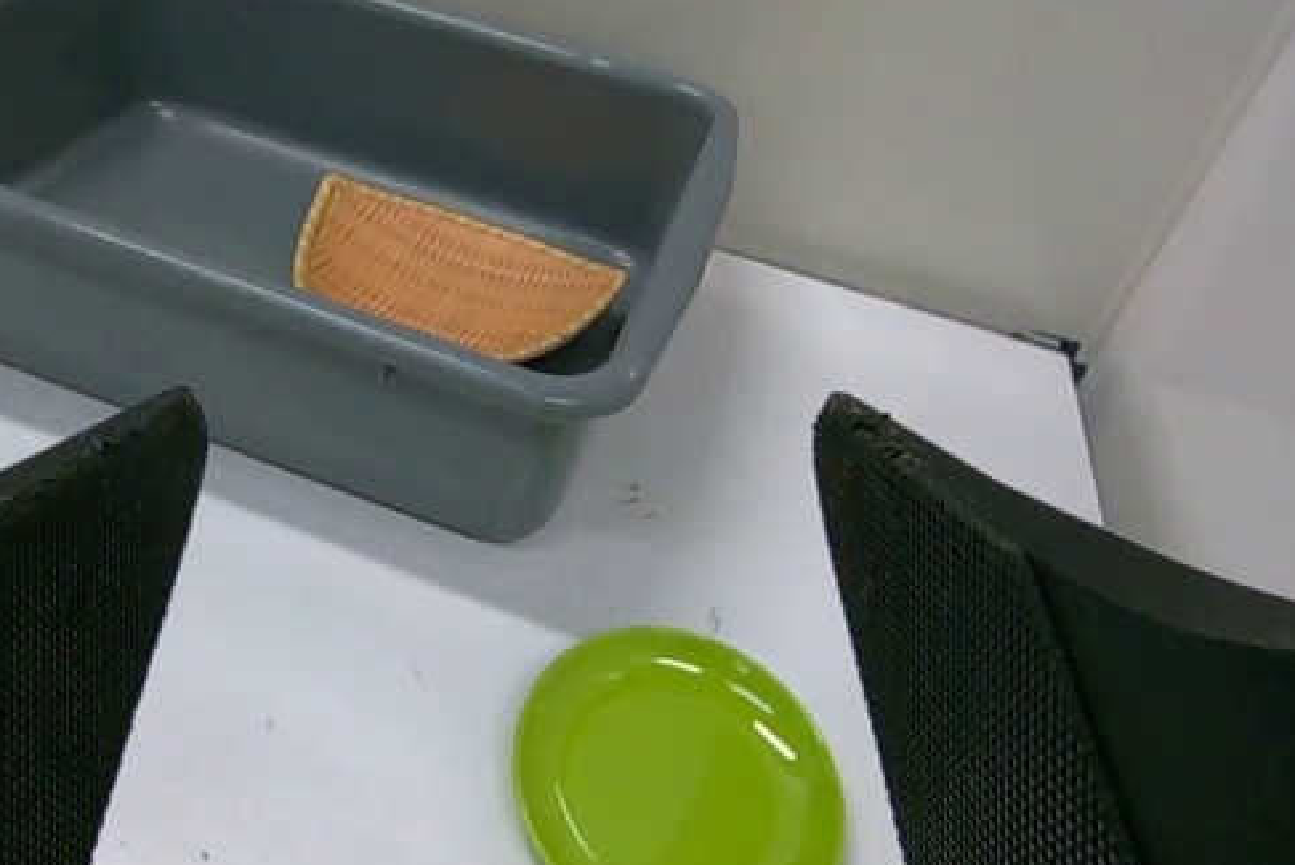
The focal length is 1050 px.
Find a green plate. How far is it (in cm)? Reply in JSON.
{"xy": [674, 778], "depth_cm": 47.4}
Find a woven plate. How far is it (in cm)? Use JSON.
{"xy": [437, 272], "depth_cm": 71.6}
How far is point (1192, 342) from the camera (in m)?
0.666
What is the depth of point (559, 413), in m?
0.461
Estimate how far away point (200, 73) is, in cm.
84.7
